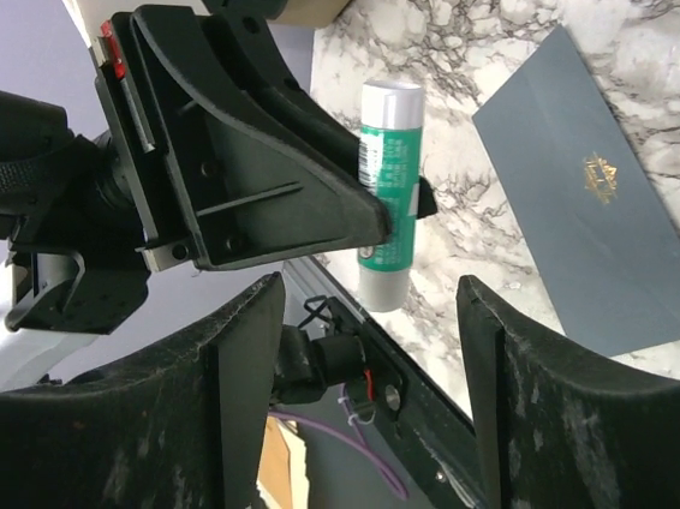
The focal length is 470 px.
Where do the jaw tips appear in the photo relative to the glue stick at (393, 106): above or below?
Below.
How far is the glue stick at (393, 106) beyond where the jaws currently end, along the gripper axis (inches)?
Approx. 1.3 inches.
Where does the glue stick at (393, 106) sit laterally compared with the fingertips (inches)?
Right 0.3 inches.
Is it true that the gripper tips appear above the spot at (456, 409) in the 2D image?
Yes.
